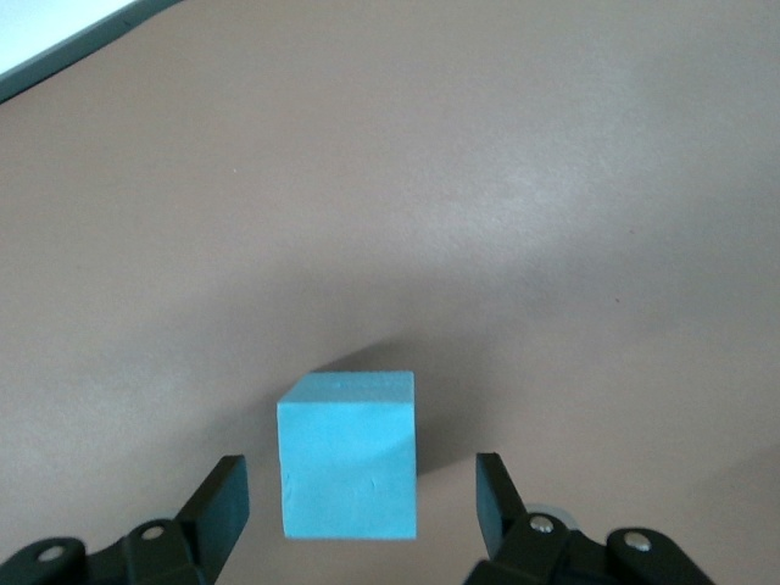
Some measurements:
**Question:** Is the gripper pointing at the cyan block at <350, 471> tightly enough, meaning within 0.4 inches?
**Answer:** No

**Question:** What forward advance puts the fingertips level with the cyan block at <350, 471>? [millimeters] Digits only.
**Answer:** 41

